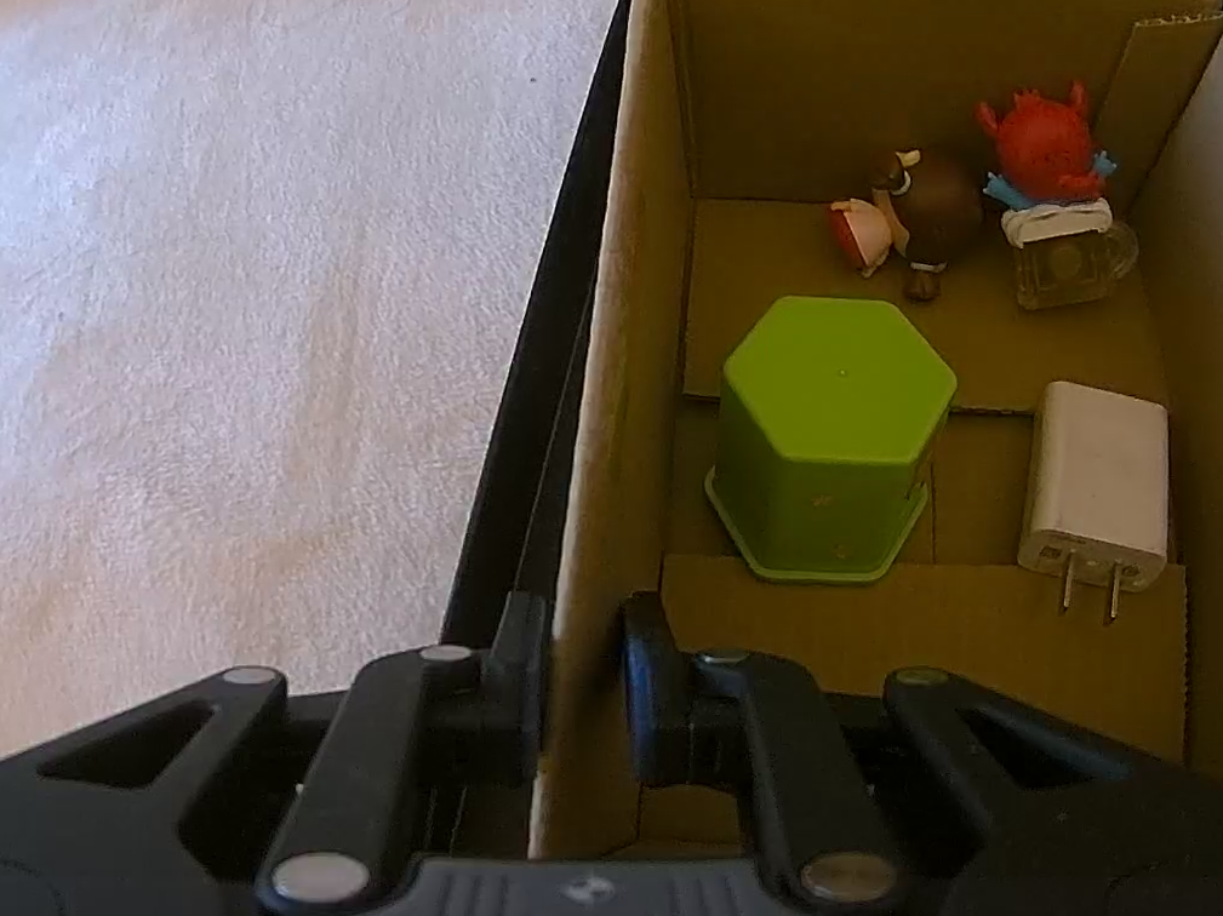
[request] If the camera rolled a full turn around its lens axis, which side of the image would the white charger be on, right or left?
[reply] right
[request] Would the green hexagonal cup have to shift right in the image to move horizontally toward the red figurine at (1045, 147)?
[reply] yes
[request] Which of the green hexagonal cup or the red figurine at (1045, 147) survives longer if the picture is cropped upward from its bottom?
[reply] the red figurine
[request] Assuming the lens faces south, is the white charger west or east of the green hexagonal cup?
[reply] west
